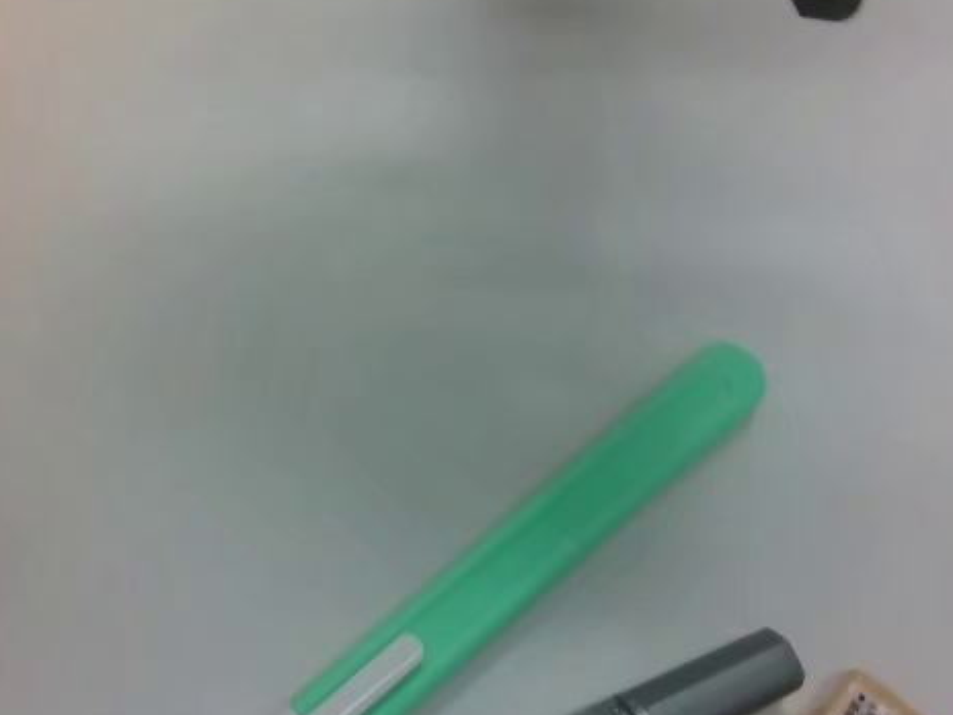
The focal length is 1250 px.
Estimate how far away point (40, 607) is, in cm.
24.7
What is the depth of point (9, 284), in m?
0.27
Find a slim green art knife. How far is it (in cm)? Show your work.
Pixel: (356, 703)
Edges: (480, 539), (532, 600)
Apparent size = √((532 − 480)² + (600 − 539)²) = 80 px
Actual size ≈ 1.5 cm
Distance = focal length × actual size / apparent size = 1250 × 1.5 / 80 = 23.4 cm
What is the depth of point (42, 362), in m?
0.27
